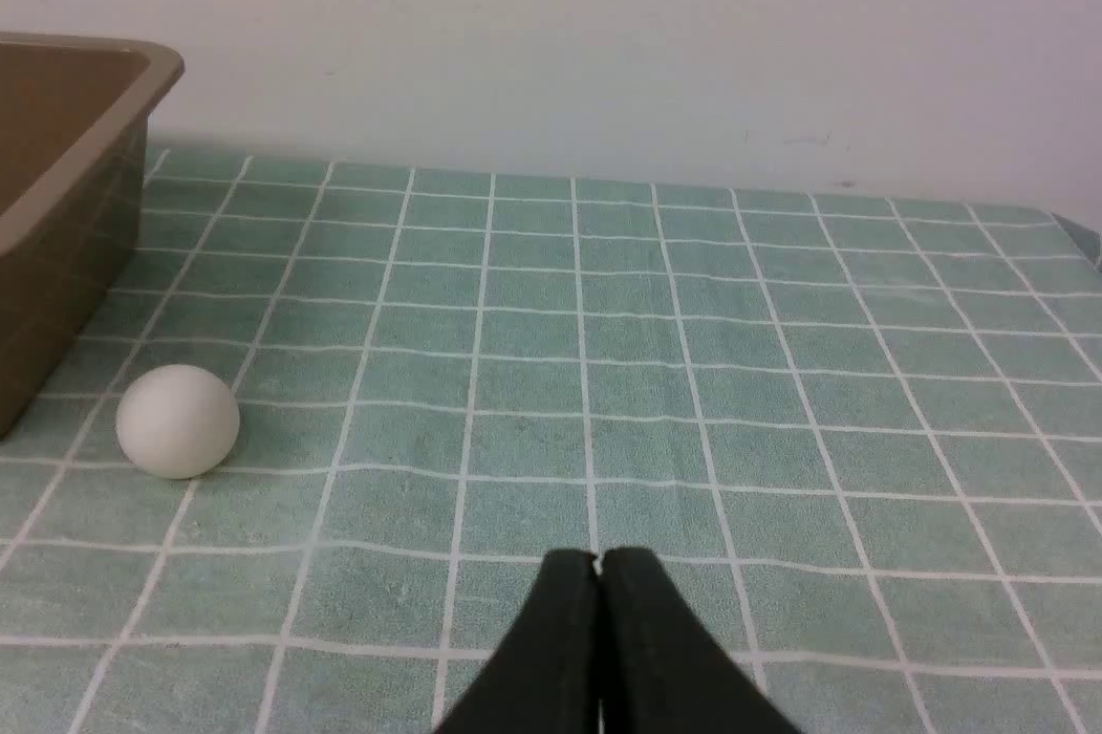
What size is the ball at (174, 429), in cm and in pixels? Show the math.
True size ≈ 4.1 cm
Edge pixels: (162, 477), (192, 365)
Size in the image = √((192 - 162)² + (477 - 365)²) = 116 px
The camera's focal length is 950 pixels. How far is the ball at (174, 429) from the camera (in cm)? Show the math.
Depth = focal length × true size / size in the image = 950 × 4.1 / 116 = 33.6 cm
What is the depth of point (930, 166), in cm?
59.1
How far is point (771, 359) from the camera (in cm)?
43.9
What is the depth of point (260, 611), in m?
0.30
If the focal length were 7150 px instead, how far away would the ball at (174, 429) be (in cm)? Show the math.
Depth = focal length × true size / size in the image = 7150 × 4.1 / 116 = 252.7 cm
